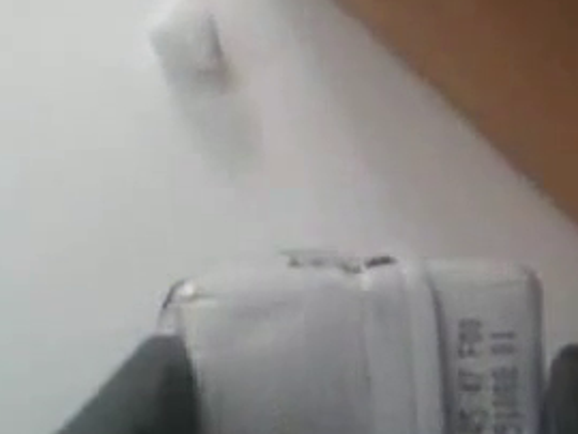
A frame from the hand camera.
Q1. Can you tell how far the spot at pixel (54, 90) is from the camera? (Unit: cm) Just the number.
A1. 30.7

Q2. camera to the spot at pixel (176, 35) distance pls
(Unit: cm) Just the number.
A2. 30.4

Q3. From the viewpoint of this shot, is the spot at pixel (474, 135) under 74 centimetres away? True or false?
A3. True.

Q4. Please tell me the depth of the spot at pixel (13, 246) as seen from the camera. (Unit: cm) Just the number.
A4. 29.8

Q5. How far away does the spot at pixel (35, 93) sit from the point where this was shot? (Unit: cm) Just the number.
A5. 30.7

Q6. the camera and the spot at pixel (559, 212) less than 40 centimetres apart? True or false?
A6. True.

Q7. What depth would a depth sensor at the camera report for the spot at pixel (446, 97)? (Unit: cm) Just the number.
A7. 29.6

